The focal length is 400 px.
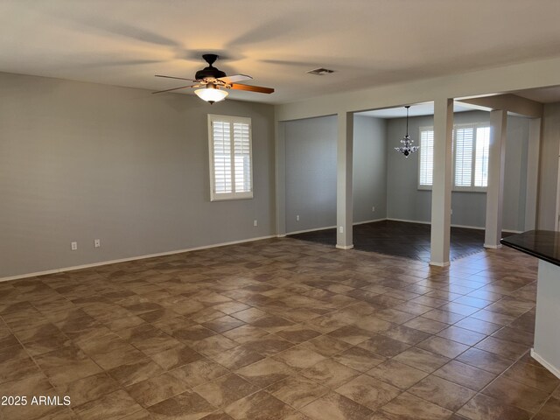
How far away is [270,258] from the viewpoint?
653 cm

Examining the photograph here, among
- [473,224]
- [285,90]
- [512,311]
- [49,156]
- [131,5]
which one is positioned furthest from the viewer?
[473,224]

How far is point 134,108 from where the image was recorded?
6316 mm

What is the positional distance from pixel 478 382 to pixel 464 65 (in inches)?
151

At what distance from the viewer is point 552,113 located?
7.75 m

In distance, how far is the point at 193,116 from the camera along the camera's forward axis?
276 inches

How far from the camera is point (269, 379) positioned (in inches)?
110

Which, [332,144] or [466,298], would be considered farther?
[332,144]

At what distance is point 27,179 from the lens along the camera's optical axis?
5422 millimetres

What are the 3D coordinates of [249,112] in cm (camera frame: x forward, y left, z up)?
(780, 58, 189)

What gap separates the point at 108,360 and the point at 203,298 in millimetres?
1530

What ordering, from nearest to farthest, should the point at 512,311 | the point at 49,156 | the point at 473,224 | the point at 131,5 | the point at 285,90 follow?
the point at 131,5
the point at 512,311
the point at 49,156
the point at 285,90
the point at 473,224

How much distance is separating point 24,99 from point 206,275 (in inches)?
132

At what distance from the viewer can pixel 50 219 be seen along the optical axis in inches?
222

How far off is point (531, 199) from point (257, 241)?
216 inches

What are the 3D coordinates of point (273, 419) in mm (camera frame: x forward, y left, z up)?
(2338, 38, -1216)

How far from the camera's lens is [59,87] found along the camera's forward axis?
18.4 ft

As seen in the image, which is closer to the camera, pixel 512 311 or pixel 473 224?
pixel 512 311

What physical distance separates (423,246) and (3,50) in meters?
6.79

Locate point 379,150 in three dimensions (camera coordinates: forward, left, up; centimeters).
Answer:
(1073, -264, 160)

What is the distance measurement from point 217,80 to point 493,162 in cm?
516

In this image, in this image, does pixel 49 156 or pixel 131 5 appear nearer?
pixel 131 5

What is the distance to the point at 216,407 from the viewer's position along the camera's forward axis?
2.46m
